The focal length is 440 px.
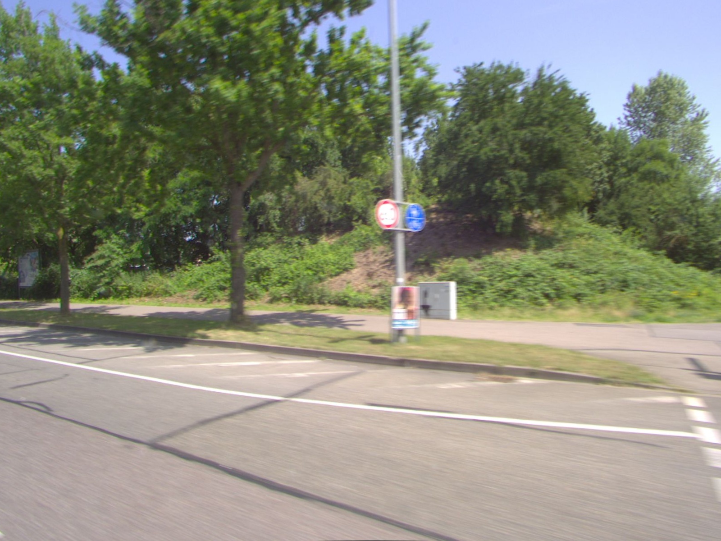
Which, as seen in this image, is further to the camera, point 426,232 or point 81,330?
point 426,232

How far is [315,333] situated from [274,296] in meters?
8.73

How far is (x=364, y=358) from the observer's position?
8.35 m

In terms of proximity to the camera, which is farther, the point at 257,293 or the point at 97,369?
the point at 257,293

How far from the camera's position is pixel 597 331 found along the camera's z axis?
431 inches

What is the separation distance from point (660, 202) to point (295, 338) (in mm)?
29881

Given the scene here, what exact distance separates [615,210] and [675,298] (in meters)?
15.6

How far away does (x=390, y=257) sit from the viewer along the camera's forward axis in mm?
20998

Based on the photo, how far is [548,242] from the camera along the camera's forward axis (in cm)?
2005

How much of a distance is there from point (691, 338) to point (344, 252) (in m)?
14.7

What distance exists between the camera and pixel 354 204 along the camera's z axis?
24.1 metres

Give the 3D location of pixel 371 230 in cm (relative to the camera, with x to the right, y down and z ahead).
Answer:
(59, -203, 2325)

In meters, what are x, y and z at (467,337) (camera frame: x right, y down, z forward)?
(2.49, 1.51, 10.22)

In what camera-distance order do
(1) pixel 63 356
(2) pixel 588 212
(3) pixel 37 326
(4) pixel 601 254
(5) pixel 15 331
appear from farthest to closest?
1. (2) pixel 588 212
2. (4) pixel 601 254
3. (3) pixel 37 326
4. (5) pixel 15 331
5. (1) pixel 63 356

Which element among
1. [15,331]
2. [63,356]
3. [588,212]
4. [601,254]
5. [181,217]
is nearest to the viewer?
[63,356]

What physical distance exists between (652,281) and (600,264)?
191 centimetres

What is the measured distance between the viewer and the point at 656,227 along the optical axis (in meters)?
25.9

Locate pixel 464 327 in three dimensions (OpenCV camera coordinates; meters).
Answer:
(2.84, 1.50, 11.97)

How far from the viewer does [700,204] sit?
2487cm

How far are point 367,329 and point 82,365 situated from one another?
6.54 meters

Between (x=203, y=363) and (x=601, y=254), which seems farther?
(x=601, y=254)

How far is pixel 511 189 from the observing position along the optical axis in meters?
18.3

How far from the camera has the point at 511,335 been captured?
34.4 feet
